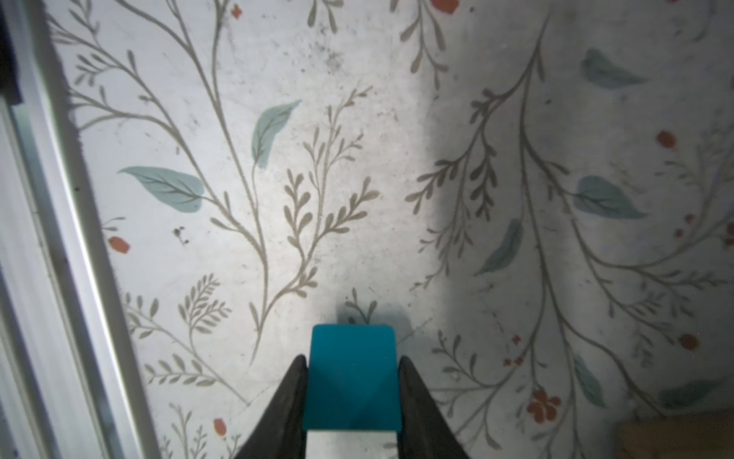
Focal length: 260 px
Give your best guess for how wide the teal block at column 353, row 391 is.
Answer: 0.030 m
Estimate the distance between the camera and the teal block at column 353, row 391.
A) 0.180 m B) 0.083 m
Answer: B)
